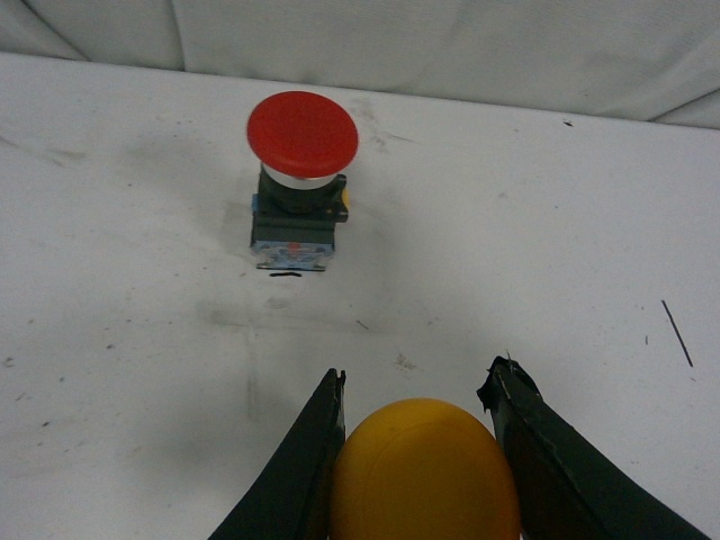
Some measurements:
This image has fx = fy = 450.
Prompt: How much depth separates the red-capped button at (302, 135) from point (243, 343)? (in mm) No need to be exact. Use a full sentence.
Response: The range offset of point (243, 343) beyond the red-capped button at (302, 135) is 38 millimeters.

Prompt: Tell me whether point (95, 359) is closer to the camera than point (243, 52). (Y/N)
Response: Y

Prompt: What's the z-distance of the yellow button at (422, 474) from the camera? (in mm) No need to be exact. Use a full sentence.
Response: The yellow button at (422, 474) sits 78 millimeters from the camera.

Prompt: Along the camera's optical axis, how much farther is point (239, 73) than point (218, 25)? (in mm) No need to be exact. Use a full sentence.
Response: The camera's distance to point (239, 73) is greater than its distance to point (218, 25) by 34 millimeters.

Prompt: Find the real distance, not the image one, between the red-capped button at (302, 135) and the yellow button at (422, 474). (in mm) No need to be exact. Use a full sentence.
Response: The red-capped button at (302, 135) and the yellow button at (422, 474) sit about 113 millimeters from each other.

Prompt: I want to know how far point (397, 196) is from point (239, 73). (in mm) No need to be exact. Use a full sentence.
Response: The direct distance between point (397, 196) and point (239, 73) works out to 117 millimeters.

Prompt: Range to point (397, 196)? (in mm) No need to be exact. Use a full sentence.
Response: In camera coordinates, point (397, 196) has a depth of 243 millimeters.

